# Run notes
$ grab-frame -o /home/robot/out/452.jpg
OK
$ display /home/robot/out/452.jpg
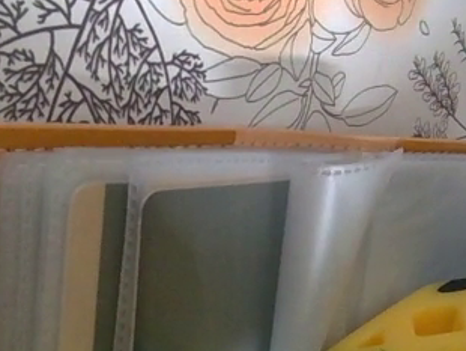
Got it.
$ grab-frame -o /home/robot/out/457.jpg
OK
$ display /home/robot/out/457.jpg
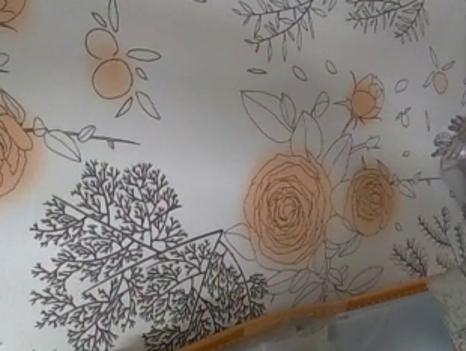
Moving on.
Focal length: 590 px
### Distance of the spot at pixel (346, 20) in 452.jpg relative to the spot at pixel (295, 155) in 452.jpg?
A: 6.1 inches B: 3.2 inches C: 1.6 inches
C

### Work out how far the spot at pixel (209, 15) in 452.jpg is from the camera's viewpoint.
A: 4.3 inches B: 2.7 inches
A

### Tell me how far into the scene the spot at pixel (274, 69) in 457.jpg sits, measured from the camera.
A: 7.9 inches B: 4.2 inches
A

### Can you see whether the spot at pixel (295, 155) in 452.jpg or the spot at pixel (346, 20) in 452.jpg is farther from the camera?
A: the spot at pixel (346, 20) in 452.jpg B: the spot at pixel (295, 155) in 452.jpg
A

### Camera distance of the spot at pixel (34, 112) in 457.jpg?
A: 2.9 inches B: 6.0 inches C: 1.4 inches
B

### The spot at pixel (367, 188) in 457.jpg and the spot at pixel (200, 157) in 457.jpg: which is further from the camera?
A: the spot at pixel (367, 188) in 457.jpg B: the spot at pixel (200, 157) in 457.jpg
A

